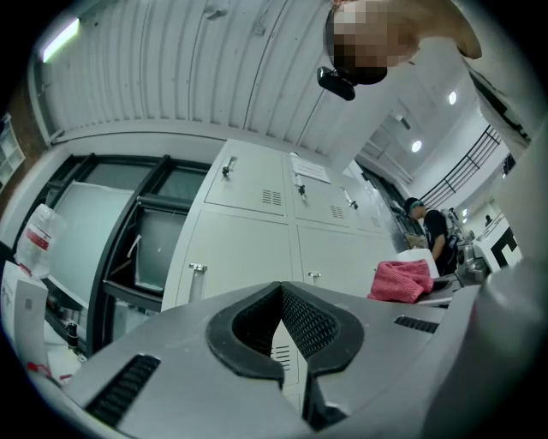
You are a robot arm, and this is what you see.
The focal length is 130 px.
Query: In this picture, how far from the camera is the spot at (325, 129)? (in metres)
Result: It's about 1.433 metres away.
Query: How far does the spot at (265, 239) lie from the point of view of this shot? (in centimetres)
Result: 35.5 centimetres or so.
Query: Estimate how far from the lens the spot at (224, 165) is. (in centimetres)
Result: I'd say 47.2 centimetres.
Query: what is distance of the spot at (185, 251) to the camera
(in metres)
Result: 0.264 metres from the camera.
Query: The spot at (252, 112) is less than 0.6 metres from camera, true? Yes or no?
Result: No.
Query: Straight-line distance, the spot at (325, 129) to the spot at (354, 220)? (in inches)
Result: Best guess: 58.8 inches.
